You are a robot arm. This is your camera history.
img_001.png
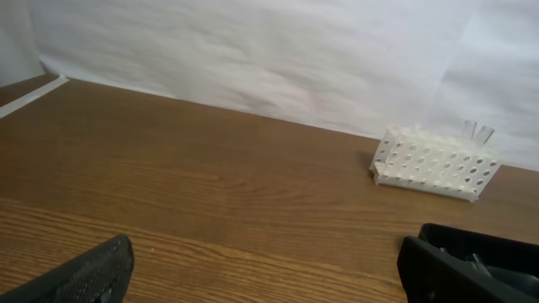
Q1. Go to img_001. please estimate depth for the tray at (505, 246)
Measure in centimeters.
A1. 33.5 cm

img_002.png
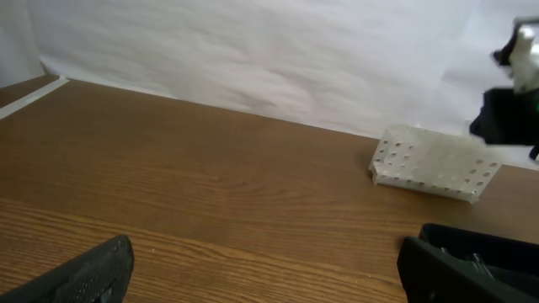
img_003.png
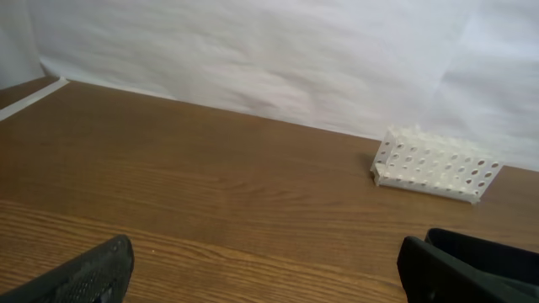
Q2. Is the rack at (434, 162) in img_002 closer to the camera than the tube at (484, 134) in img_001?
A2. yes

